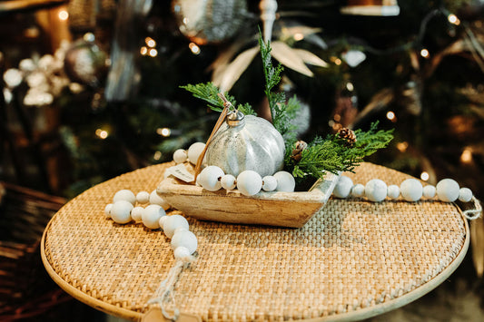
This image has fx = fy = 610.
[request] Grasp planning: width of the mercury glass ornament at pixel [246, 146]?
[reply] Somewhere near 9.4 centimeters.
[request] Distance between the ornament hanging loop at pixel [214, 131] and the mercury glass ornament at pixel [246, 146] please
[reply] Around 5.2 centimeters, point to point.
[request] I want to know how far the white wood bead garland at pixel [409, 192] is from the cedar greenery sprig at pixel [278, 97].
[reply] About 22.5 centimeters, straight-line.
